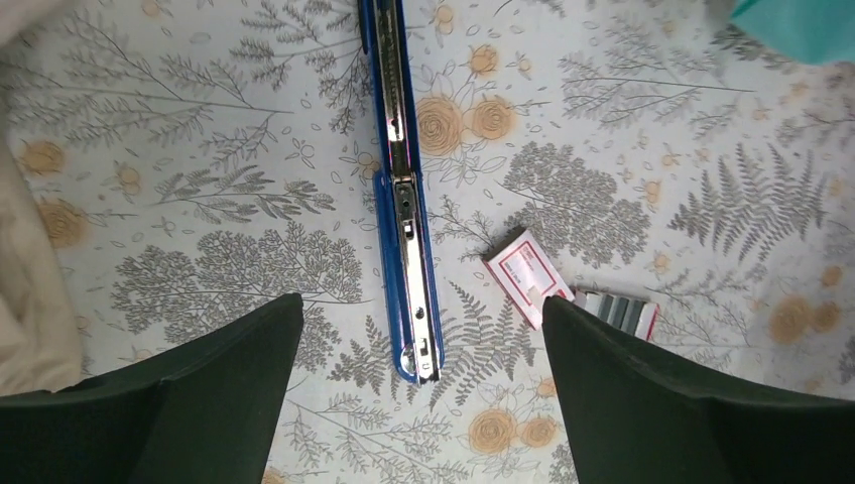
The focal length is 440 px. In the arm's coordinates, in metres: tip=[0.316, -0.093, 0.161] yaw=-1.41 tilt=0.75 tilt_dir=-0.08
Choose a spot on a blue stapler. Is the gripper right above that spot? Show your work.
Blue stapler: pixel (401, 214)
Where the gripper would land: (377, 241)
Error right in the image ≈ 0.012 m
Error up in the image ≈ 0.020 m
Image right, in the arm's axes = (cos(yaw), sin(yaw)) = (cos(-1.41), sin(-1.41)) = (0.160, -0.987)
Image up, in the arm's axes = (-sin(yaw), cos(yaw)) = (0.987, 0.160)
Move = error right × image right + error up × image up = 0.012 × (0.160, -0.987) + 0.020 × (0.987, 0.160) = (0.022, -0.009) m
Target = tip + move = (0.316, -0.093) + (0.022, -0.009) = (0.338, -0.102) m
Distance to move = √(0.022² + (-0.009)²) = 0.024 m
Lined up (within 0.02 m)? 0.024 ≥ 0.02, so no
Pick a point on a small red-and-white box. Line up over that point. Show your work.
Small red-and-white box: pixel (520, 267)
Where the gripper would land: (377, 241)
Error right in the image ≈ 0.100 m
Error up in the image ≈ -0.019 m
Image right, in the arm's axes = (cos(yaw), sin(yaw)) = (cos(-1.41), sin(-1.41)) = (0.160, -0.987)
Image up, in the arm's axes = (-sin(yaw), cos(yaw)) = (0.987, 0.160)
Move = error right × image right + error up × image up = 0.100 × (0.160, -0.987) + (-0.019) × (0.987, 0.160) = (-0.003, -0.102) m
Target = tip + move = (0.316, -0.093) + (-0.003, -0.102) = (0.313, -0.195) m
Distance to move = √((-0.003)² + (-0.102)²) = 0.102 m
Already lined up (within 0.02 m)? 0.102 ≥ 0.02, so no
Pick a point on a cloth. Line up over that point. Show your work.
Cloth: pixel (39, 338)
Where the gripper would land: (377, 241)
Error right in the image ≈ -0.199 m
Error up in the image ≈ -0.051 m
Image right, in the arm's axes = (cos(yaw), sin(yaw)) = (cos(-1.41), sin(-1.41)) = (0.160, -0.987)
Image up, in the arm's axes = (-sin(yaw), cos(yaw)) = (0.987, 0.160)
Move = error right × image right + error up × image up = -0.199 × (0.160, -0.987) + (-0.051) × (0.987, 0.160) = (-0.082, 0.188) m
Target = tip + move = (0.316, -0.093) + (-0.082, 0.188) = (0.234, 0.095) m
Distance to move = √((-0.082)² + 0.188²) = 0.205 m
Already lined up (within 0.02 m)? 0.205 ≥ 0.02, so no
